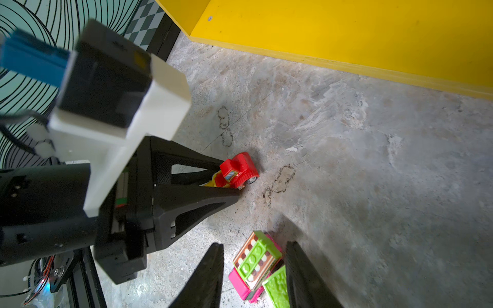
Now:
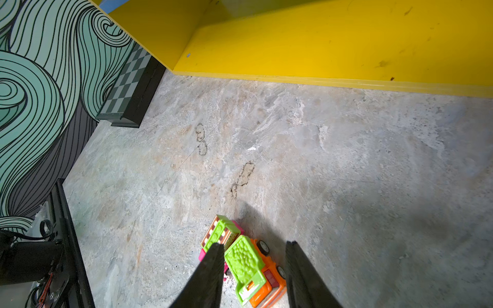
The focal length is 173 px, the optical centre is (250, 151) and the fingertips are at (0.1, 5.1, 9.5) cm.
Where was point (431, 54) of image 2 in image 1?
out of view
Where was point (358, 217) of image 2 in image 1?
[440, 264]
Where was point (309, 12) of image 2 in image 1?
out of view
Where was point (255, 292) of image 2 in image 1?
out of view
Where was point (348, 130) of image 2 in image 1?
[432, 148]
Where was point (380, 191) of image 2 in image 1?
[477, 237]
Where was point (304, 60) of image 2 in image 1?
[375, 44]
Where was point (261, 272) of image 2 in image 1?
out of view
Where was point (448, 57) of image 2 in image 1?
out of view
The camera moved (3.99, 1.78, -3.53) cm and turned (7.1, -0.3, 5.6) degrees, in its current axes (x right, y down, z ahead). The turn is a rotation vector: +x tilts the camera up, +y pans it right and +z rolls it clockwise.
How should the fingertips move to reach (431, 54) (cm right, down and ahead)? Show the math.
Match in image 1: out of view, so can't triangulate
Depth ≈ 13.1 cm
Right of the camera ≈ 13.8 cm
Down from the camera ≈ -6.9 cm
From the fingertips = (right, down, depth) - fingertips = (13.8, -6.9, 13.1) - (0.1, 5.1, 9.5) = (13.7, -12.0, 3.6) cm
Between the fingers? no
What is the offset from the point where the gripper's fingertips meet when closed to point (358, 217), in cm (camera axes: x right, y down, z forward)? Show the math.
Match in image 1: (440, 264)
Lens distortion: small
With the camera's turn undone = (440, 264) rotated by (-7.1, 0.3, -5.6) degrees = (471, 276)
Parallax in x = 471 - 358 = 113 px
Pixels from centre = 471 - 250 = 221 px
Depth = (focal length * move right - pixels from centre * move ahead) / parallax = (173 * 3.99 - 221 * (-3.53)) / 113 = (690.27 - (-780.13)) / 113 = 1470.4 / 113 = 13.0 cm
Right of the camera ≈ 8.1 cm
Down from the camera ≈ 4.6 cm
From the fingertips = (right, down, depth) - fingertips = (8.1, 4.6, 13.0) - (0.1, 5.1, 9.5) = (8.0, -0.5, 3.5) cm
Between the fingers? no
